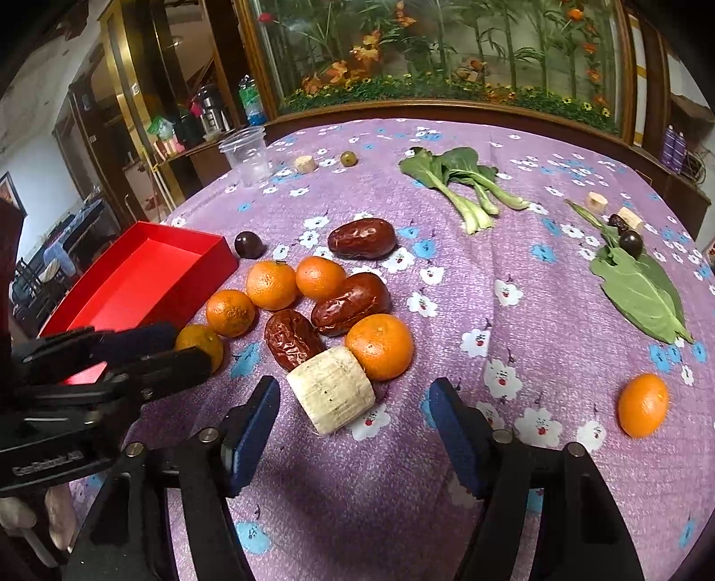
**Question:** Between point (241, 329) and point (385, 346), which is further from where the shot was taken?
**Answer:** Point (241, 329).

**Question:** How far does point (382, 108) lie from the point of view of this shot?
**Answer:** 0.977 m.

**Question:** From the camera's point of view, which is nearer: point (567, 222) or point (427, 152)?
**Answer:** Point (567, 222).

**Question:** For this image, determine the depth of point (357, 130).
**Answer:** 0.490 m.

